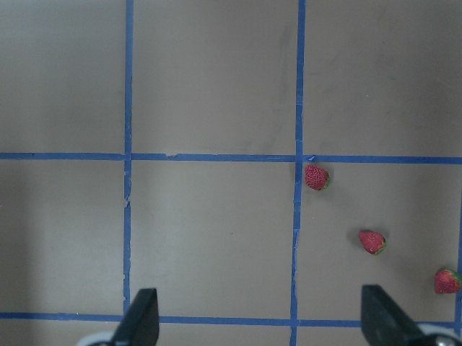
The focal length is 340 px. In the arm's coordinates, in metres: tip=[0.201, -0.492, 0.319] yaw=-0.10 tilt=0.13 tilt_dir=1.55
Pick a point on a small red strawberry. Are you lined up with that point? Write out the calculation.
Small red strawberry: pixel (374, 241)
Spot straight below the gripper: (245, 219)
Error right in the image ≈ 0.173 m
Error up in the image ≈ -0.032 m
Image right, in the arm's axes = (cos(yaw), sin(yaw)) = (cos(-0.10), sin(-0.10)) = (0.995, -0.100)
Image up, in the arm's axes = (-sin(yaw), cos(yaw)) = (0.100, 0.995)
Move = error right · image right + error up · image up = 0.173 · (0.995, -0.100) + (-0.032) · (0.100, 0.995) = (0.169, -0.049) m
New position = tip + move = (0.201, -0.492) + (0.169, -0.049) = (0.370, -0.541) m
Distance to move = √(0.169² + (-0.049)²) = 0.176 m
Lined up (within 0.02 m)? 0.176 ≥ 0.02, so no
